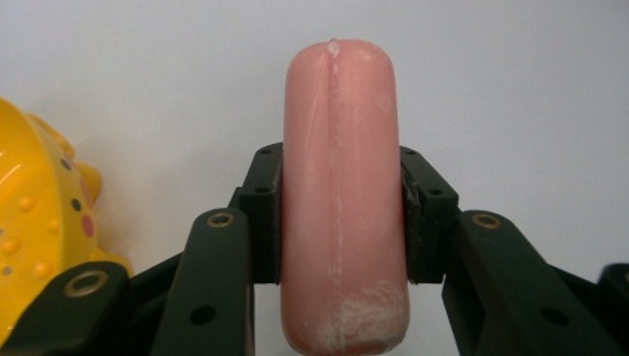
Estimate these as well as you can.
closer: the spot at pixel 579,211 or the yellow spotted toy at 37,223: yellow spotted toy at 37,223
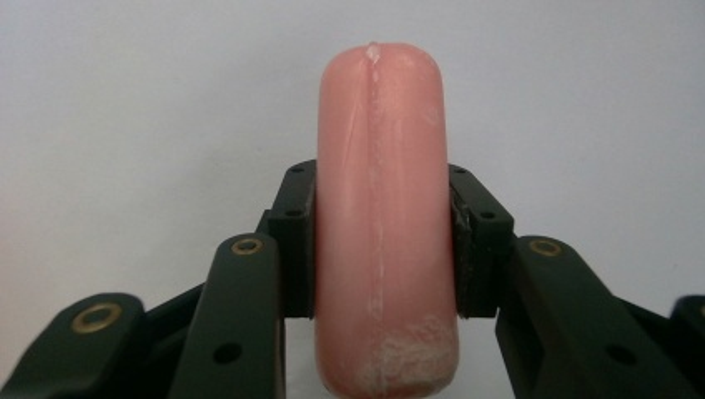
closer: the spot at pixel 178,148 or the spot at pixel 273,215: spot at pixel 273,215
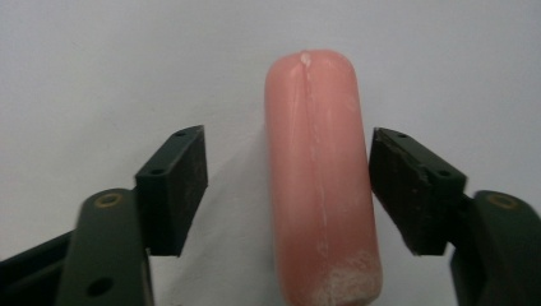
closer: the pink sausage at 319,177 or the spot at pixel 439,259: pink sausage at 319,177
